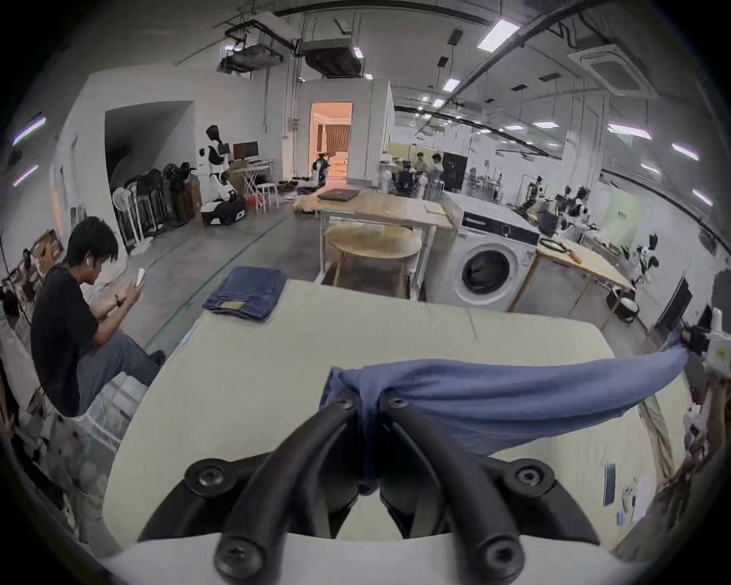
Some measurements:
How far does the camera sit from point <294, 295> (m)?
0.792
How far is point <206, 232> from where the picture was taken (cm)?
258.1
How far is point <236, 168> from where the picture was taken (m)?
3.233
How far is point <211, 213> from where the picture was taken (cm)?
258.0
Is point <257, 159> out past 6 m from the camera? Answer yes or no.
no
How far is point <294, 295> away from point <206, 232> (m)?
2.896
